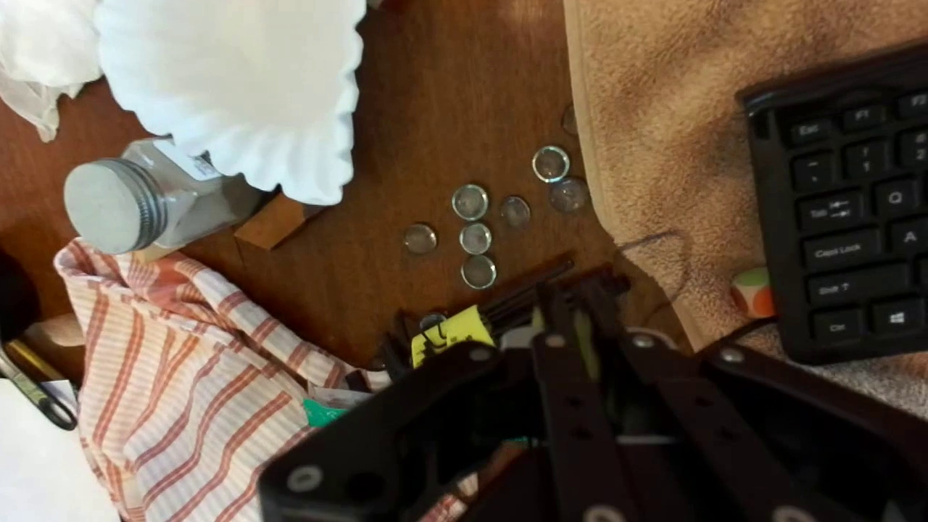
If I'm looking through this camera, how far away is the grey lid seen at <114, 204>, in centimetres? It's roughly 23.6 centimetres from the lens.
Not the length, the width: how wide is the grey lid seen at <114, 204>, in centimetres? That'd be about 4.4 centimetres.
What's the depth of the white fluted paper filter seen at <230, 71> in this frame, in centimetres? About 28.6 centimetres.
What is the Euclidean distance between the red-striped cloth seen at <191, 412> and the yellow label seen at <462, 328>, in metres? 0.207 metres
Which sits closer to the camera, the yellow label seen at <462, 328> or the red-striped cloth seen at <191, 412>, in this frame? Should be the yellow label.
